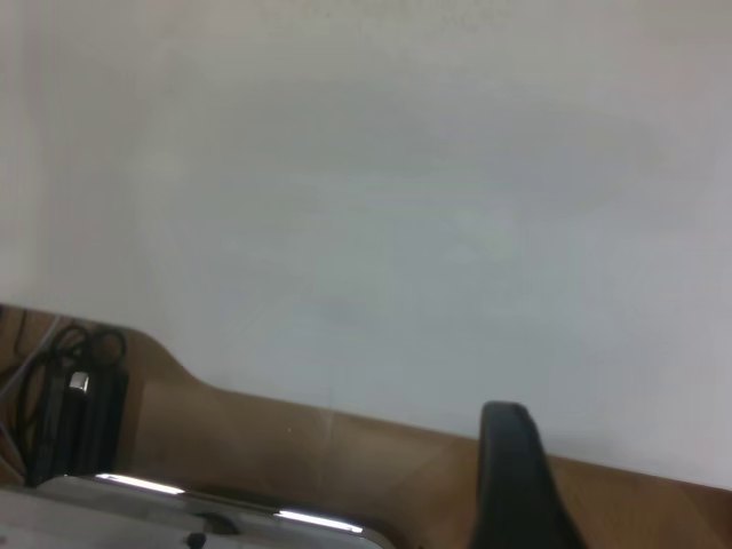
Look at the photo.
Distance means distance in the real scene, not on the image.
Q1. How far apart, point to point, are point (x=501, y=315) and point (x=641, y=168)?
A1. About 0.119 metres.

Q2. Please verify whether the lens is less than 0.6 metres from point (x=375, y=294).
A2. Yes.

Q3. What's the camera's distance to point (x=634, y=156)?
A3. About 0.410 metres.

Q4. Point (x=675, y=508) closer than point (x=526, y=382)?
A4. No.

